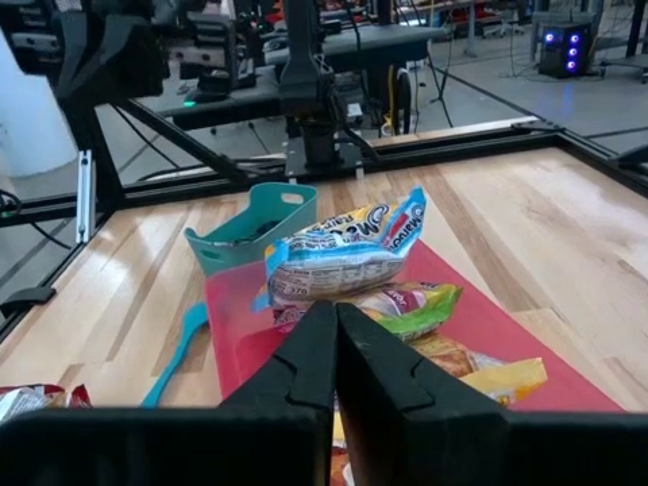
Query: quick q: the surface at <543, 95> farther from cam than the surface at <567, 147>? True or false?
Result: True.
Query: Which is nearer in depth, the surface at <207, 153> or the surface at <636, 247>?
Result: surface at <636, 247>
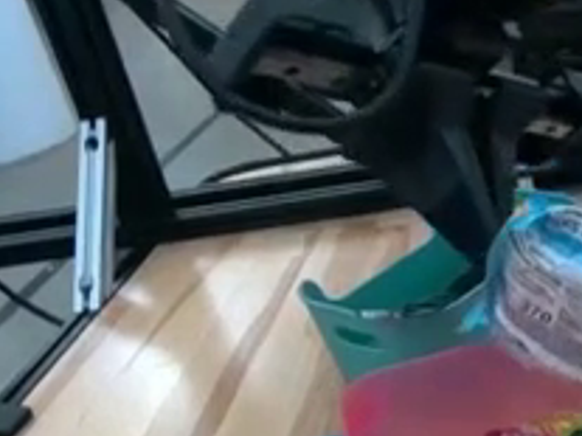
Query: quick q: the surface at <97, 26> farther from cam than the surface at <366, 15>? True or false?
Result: True.
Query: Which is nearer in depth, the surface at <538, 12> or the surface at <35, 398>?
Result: surface at <538, 12>
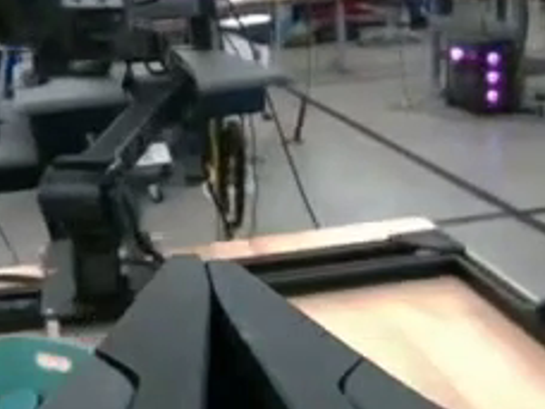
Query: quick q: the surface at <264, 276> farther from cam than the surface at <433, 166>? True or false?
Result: False.
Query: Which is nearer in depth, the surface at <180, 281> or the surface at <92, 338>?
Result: surface at <180, 281>
